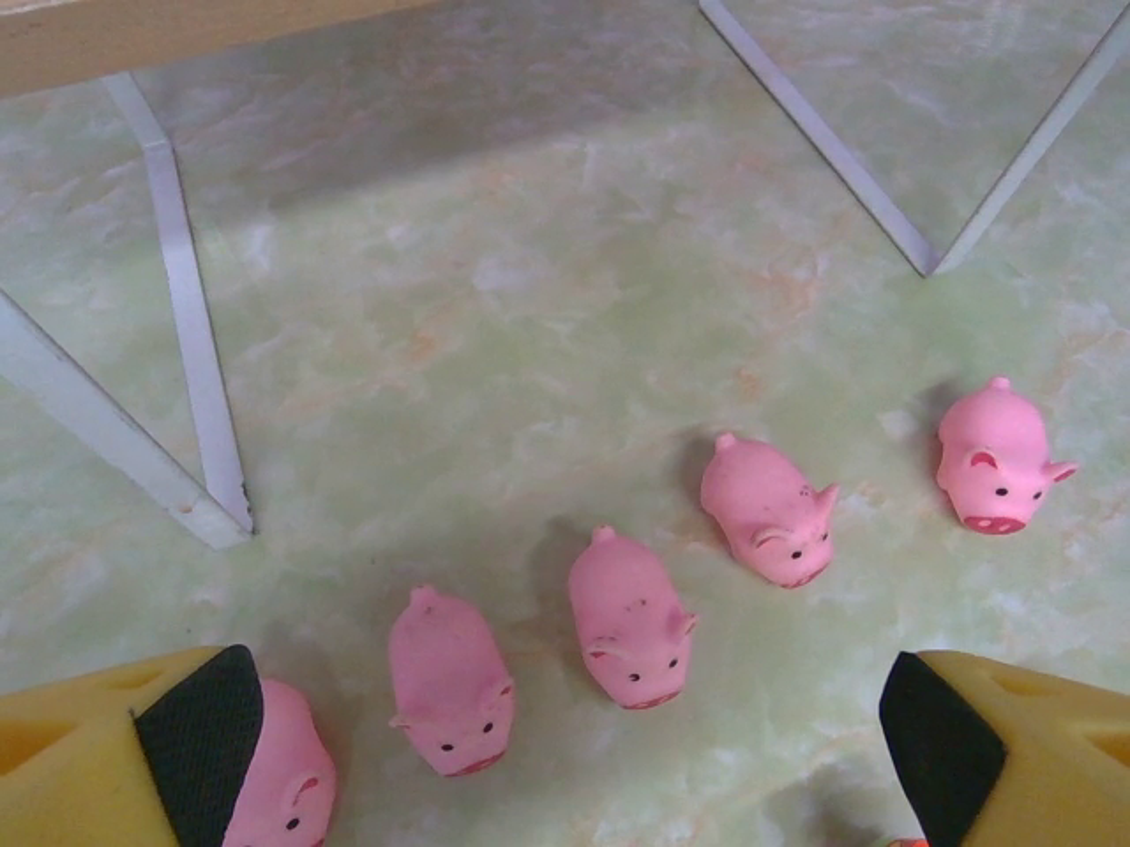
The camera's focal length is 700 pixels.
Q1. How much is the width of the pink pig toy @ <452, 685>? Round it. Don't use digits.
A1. three centimetres

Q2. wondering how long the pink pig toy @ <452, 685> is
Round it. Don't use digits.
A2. five centimetres

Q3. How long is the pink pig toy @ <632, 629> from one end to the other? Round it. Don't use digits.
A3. five centimetres

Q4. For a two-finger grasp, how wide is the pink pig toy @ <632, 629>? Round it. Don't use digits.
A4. three centimetres

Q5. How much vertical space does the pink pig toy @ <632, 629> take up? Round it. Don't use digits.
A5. three centimetres

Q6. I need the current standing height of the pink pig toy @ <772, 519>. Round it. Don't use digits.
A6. three centimetres

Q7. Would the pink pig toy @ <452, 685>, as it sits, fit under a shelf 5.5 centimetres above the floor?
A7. yes

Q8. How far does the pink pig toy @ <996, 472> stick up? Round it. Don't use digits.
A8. three centimetres

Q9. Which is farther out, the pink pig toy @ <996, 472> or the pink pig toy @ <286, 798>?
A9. the pink pig toy @ <996, 472>

